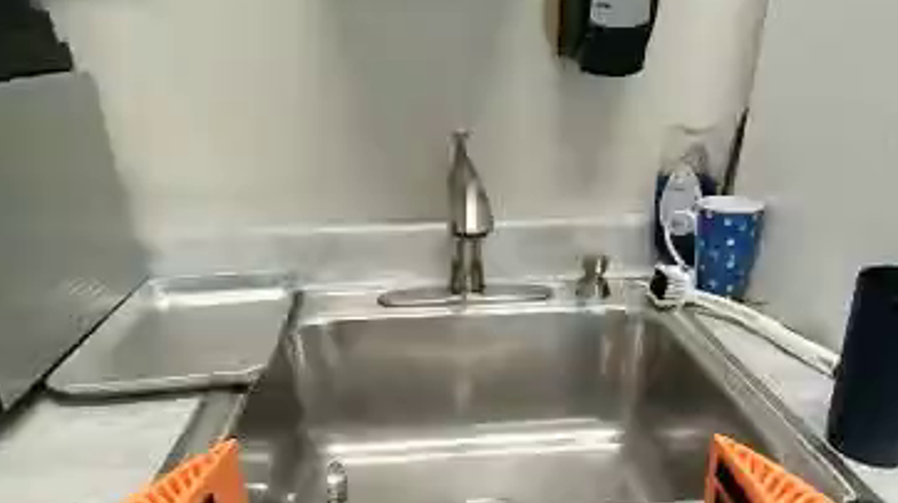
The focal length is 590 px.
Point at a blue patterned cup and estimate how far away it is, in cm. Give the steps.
Pixel: (725, 219)
Opposite edges: (722, 295), (732, 196)
Span in the image = √((732 − 722)² + (295 − 196)²) = 100 px
True span ≈ 13.9 cm
Distance from the camera = focal length × true span / span in the image = 590 × 13.9 / 100 = 82.0 cm
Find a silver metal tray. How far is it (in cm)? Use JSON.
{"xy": [189, 333], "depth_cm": 79.1}
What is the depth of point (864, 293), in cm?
50.0
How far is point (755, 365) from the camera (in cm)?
70.9
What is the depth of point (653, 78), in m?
0.887
